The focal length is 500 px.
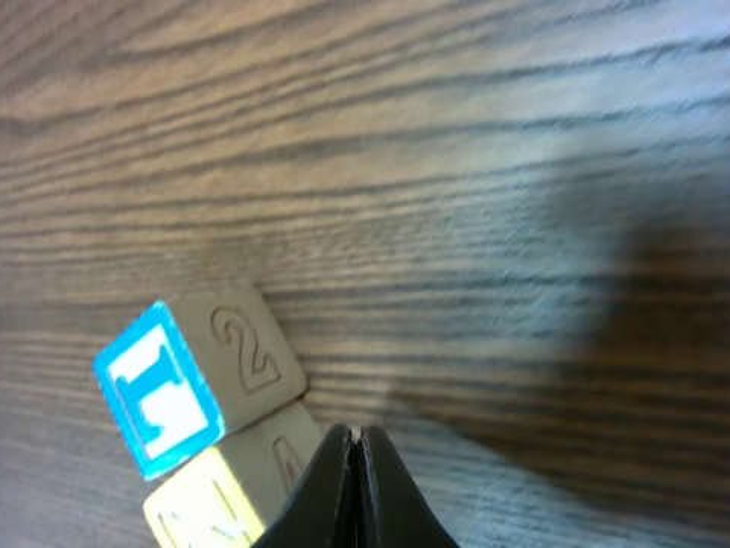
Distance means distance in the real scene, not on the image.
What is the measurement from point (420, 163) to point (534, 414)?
0.06 m

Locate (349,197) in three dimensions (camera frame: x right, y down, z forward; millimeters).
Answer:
(-4, -17, 112)

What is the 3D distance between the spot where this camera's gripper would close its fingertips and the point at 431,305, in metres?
0.03

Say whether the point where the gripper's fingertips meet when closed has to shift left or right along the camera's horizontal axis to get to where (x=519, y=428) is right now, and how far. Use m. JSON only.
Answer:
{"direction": "right", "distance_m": 0.033}

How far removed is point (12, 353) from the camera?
0.18 meters

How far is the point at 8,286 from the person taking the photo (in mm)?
177

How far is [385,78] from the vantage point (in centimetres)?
10.5

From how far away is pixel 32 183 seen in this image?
0.16 m

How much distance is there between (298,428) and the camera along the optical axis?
0.379ft

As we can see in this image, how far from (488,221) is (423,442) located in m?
0.05

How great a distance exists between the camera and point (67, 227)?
0.519 feet

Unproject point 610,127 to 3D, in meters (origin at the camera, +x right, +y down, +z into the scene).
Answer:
(0.043, -0.026, 0.087)

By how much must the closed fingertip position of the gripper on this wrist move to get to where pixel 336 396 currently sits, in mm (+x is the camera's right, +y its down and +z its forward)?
(-5, -5, 23)

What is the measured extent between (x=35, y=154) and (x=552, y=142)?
0.16 meters

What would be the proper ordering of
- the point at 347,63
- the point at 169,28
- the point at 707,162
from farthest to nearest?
the point at 169,28 → the point at 347,63 → the point at 707,162

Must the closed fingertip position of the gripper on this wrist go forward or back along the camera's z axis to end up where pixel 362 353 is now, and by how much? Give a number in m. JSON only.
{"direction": "forward", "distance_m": 0.019}

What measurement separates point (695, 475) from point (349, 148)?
0.09m

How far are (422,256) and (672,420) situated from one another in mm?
54

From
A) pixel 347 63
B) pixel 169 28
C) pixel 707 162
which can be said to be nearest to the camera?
pixel 707 162

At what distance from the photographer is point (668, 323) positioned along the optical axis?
8.6 centimetres

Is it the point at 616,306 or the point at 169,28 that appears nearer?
the point at 616,306

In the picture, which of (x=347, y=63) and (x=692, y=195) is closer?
(x=692, y=195)

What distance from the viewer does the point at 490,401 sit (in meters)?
0.10

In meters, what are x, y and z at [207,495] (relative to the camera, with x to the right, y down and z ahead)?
(-0.031, 0.044, 0.098)

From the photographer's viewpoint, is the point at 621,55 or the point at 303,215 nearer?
the point at 621,55

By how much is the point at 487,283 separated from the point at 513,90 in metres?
0.04

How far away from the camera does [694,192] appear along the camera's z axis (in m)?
0.08
